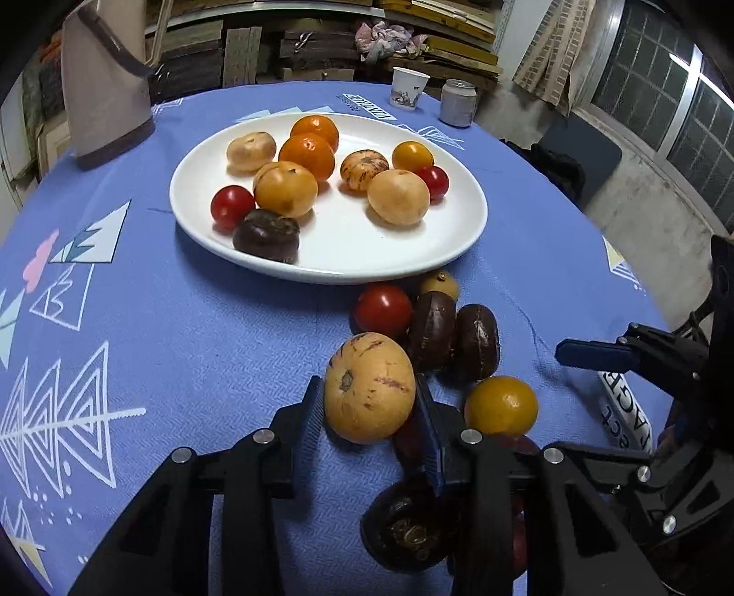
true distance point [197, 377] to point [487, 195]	0.32 meters
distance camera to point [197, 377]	0.12 meters
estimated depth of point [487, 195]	0.28 meters
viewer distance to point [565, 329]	0.19 meters
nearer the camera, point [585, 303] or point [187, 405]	point [187, 405]
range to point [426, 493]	0.10 meters
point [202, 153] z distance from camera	0.19 meters
